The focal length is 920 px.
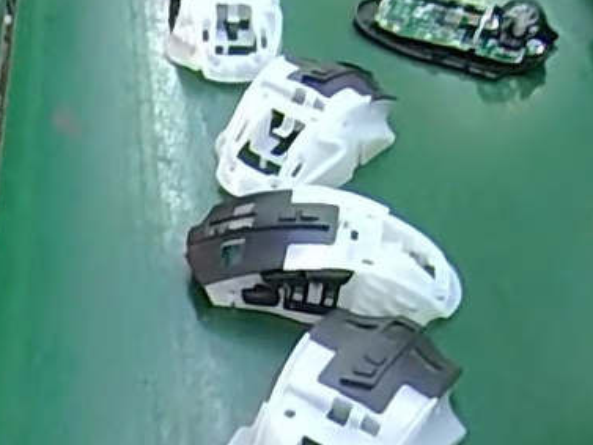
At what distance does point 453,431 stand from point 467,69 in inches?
10.60

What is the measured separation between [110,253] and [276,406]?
134 mm

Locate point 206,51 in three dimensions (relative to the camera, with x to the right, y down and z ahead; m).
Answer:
(-0.050, -0.096, 0.515)

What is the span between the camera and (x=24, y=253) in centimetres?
40.9

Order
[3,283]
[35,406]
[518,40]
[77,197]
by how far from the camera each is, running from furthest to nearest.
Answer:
[518,40], [77,197], [3,283], [35,406]

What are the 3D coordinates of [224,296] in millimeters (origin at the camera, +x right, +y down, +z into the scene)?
(-31, 31, 386)

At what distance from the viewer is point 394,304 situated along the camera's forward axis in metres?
0.373

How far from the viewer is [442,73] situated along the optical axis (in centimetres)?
55.1

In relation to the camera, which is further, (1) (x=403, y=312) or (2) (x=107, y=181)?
(2) (x=107, y=181)

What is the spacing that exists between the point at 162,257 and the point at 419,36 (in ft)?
0.768

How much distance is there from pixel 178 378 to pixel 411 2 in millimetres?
316

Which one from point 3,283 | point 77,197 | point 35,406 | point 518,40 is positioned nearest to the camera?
point 35,406

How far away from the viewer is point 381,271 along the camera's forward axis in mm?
373

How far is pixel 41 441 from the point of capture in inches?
13.04

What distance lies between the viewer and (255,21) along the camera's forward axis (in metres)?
0.535

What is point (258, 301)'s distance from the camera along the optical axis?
383 millimetres

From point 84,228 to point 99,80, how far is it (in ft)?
0.373

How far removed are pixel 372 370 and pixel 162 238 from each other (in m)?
0.139

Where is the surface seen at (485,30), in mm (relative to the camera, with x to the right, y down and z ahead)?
(112, -114, 561)

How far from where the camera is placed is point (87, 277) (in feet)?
1.317

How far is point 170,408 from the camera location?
347 mm

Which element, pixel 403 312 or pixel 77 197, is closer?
pixel 403 312

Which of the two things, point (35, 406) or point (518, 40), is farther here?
point (518, 40)
